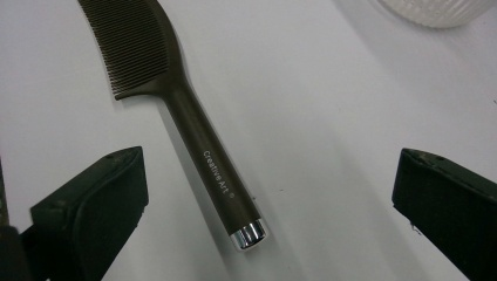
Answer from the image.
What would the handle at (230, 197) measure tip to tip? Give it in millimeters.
Somewhere around 100 mm.
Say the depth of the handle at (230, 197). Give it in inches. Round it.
Its depth is about 5 in.
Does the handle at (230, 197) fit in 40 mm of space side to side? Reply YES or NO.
YES
